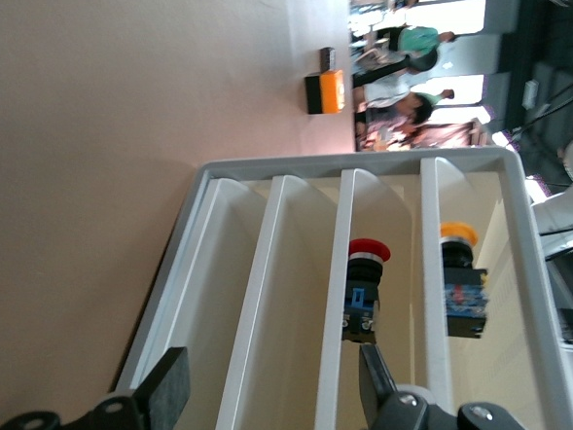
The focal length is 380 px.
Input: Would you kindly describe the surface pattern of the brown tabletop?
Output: Plain and smooth, with no obvious pattern
Input: Give the depth of the surface at (111,61) relative to the camera. Tell me briefly.
Output: 10.6in.
Input: which one closer to camera, the surface at (161,90) or the orange cube @ (326,90)? Tell me briefly.
Output: Looks like the surface at (161,90).
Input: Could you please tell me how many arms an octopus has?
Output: Eight arms
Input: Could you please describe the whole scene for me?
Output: A pale divided tray sits on a brown surface, with a red-topped push button and an orange-topped one in separate compartments. A small orange and black object lies beyond the tray, and black gripper fingers reach in from the bottom edge. People can be seen in the background, and the view is turned on its side.
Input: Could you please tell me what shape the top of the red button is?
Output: The top of the red button is round, like a mushroom cap.
